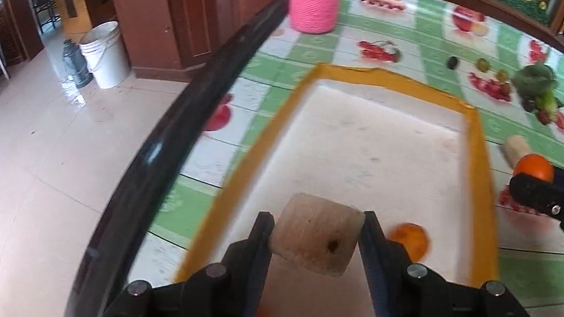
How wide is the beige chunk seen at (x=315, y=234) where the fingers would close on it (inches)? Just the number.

1.2

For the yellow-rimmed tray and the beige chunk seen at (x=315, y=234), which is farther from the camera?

yellow-rimmed tray

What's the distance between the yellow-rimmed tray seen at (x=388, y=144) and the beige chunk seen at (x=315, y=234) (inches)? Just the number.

7.3

